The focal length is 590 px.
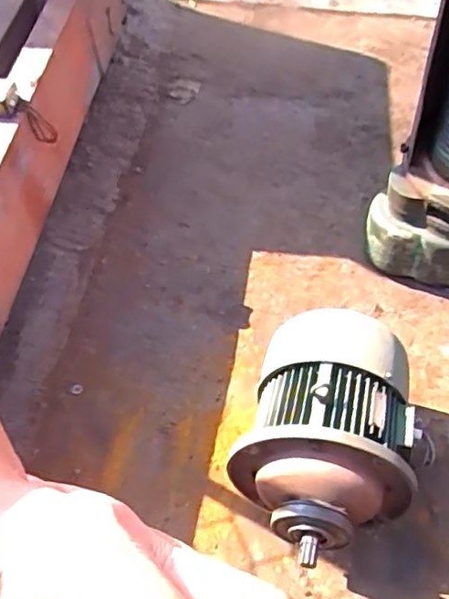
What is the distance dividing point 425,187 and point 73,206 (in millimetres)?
996

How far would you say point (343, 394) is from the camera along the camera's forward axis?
1.114 metres

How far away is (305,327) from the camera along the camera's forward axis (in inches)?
49.14

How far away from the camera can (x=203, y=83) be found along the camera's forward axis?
6.943ft

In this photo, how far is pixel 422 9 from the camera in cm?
245.5

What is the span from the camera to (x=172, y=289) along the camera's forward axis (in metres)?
1.679

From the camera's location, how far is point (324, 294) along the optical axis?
1.654 m

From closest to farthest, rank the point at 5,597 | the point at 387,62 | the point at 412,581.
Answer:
the point at 5,597 < the point at 412,581 < the point at 387,62

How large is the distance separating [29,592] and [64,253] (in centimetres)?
164.2

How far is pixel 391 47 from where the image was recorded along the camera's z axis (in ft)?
7.393

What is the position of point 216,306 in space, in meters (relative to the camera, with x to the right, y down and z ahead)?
(-0.019, 0.026, 1.656)

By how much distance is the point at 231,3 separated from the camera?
2.525 metres

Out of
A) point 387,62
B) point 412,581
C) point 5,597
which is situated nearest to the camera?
point 5,597

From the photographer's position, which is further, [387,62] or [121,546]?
[387,62]

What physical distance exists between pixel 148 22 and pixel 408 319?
154.7 centimetres

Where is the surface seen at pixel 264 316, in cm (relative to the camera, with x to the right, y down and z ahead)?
(11.1, 5.2, 161.7)

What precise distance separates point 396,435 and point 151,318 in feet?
2.535

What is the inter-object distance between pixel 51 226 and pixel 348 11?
4.866 feet

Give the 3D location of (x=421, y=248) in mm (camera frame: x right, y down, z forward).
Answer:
(518, -127, 1552)

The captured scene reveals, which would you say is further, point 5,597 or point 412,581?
point 412,581

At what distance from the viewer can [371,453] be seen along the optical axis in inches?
39.41

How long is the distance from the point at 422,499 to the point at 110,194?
1.244m
